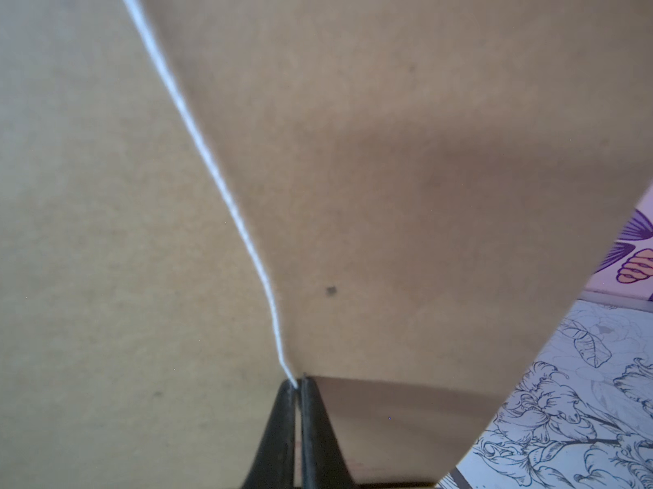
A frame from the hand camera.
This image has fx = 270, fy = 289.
Determine the distance from point (351, 380) to point (414, 283). Use inches. Return JSON.
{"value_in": 1.7}
Calculate the distance from point (571, 383) to point (137, 333). Use inches. Return JSON.
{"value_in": 16.7}
Quick one: depth of point (111, 346)? Use inches. Return JSON.
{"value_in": 3.0}
Taking point (7, 395) as the reference, how far behind it is point (100, 457) in depth? Use inches. Return JSON.
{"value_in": 1.0}
Are the camera and point (414, 283) less than 2 inches apart? Return JSON.
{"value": false}
Need to know how much deeper point (571, 383) is than point (351, 380). Use inches. Return JSON.
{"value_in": 9.0}
